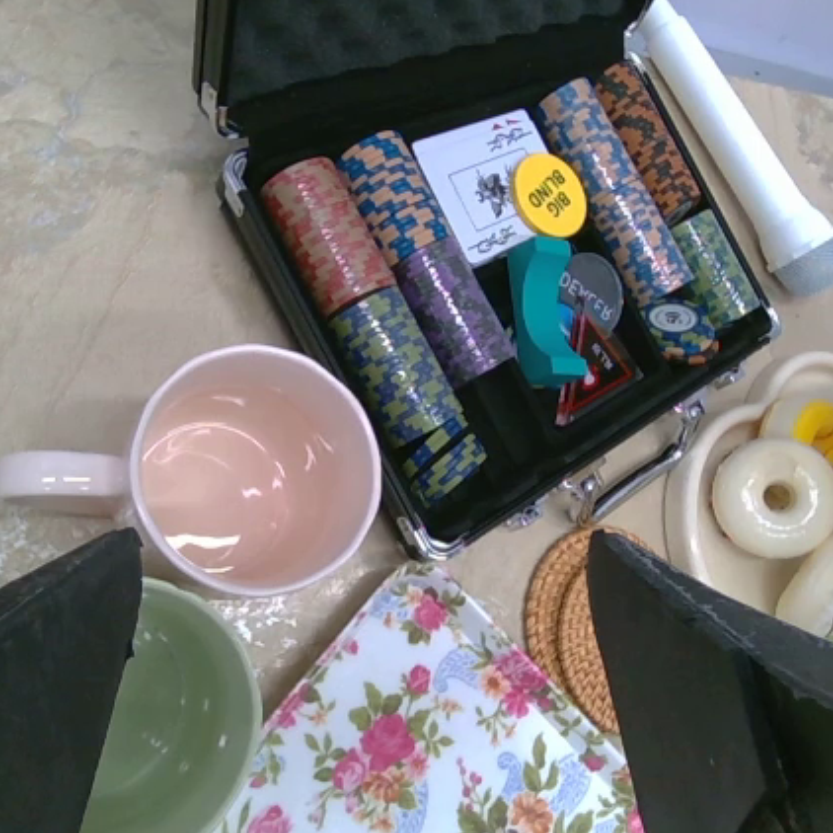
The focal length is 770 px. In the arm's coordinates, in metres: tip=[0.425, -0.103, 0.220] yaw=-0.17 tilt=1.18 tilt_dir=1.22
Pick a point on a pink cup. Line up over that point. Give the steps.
Pink cup: at (247, 474)
Spot straight below the gripper: (227, 591)
Offset right in the image ≈ 0.022 m
Offset up in the image ≈ 0.057 m
Image right, in the arm's axes = (cos(yaw), sin(yaw)) = (cos(-0.17), sin(-0.17)) = (0.986, -0.169)
Image up, in the arm's axes = (-sin(yaw), cos(yaw)) = (0.169, 0.986)
Move = offset right × image right + offset up × image up = 0.022 × (0.986, -0.169) + 0.057 × (0.169, 0.986) = (0.031, 0.052) m
New position = tip + move = (0.425, -0.103) + (0.031, 0.052) = (0.456, -0.051) m
Distance to move = √(0.031² + 0.052²) = 0.061 m
Lined up already (within 0.02 m)? 0.061 ≥ 0.02, so no
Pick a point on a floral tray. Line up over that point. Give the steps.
Floral tray: at (423, 755)
Spot straight below the gripper: (227, 591)
Offset right in the image ≈ 0.114 m
Offset up in the image ≈ -0.063 m
Image right, in the arm's axes = (cos(yaw), sin(yaw)) = (cos(-0.17), sin(-0.17)) = (0.986, -0.169)
Image up, in the arm's axes = (-sin(yaw), cos(yaw)) = (0.169, 0.986)
Move = offset right × image right + offset up × image up = 0.114 × (0.986, -0.169) + (-0.063) × (0.169, 0.986) = (0.102, -0.081) m
New position = tip + move = (0.425, -0.103) + (0.102, -0.081) = (0.527, -0.184) m
Distance to move = √(0.102² + (-0.081)²) = 0.130 m
Lined up already (within 0.02 m)? 0.130 ≥ 0.02, so no
